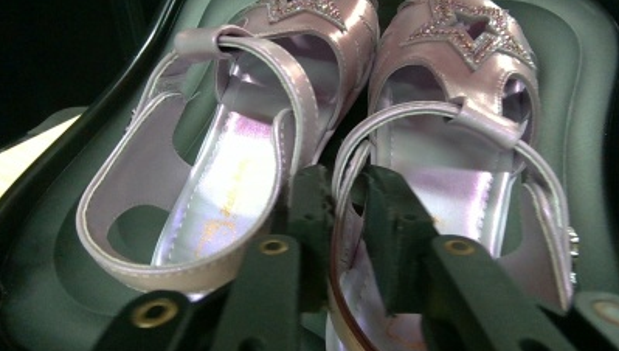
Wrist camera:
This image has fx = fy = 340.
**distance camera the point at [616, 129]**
148 millimeters.

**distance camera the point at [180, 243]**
141 millimeters.

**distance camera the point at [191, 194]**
148 millimeters.

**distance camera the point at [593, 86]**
163 millimeters.

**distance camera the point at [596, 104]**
158 millimeters.

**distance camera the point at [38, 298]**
143 millimeters.

